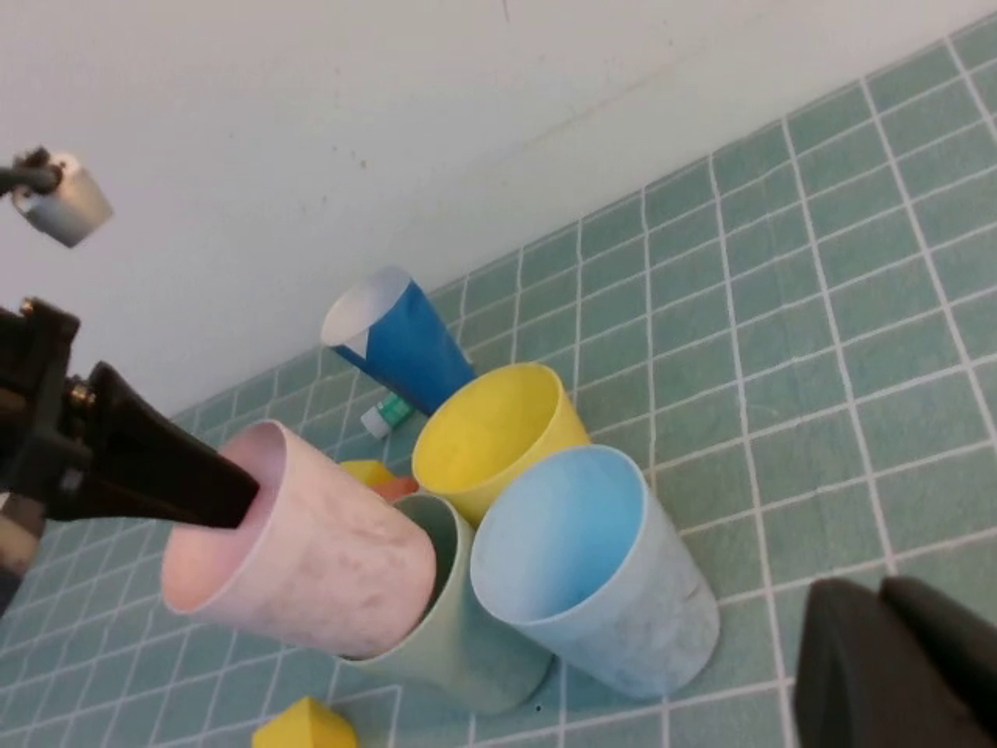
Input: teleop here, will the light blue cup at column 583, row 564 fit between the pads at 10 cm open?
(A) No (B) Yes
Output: (B) Yes
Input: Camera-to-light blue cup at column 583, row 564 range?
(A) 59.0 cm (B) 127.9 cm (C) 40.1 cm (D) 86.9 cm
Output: (C) 40.1 cm
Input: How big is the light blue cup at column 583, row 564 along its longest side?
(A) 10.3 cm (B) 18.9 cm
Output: (A) 10.3 cm
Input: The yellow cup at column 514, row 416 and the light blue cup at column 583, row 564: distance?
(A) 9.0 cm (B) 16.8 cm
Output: (A) 9.0 cm
